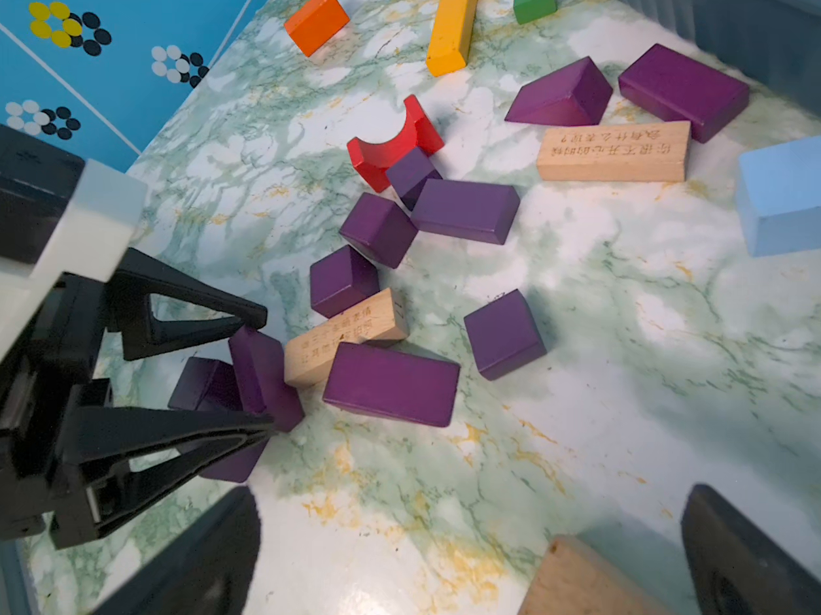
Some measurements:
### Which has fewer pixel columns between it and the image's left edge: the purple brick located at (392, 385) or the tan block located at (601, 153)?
The purple brick.

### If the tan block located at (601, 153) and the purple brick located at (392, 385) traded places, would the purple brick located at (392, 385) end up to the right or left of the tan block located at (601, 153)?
Right.

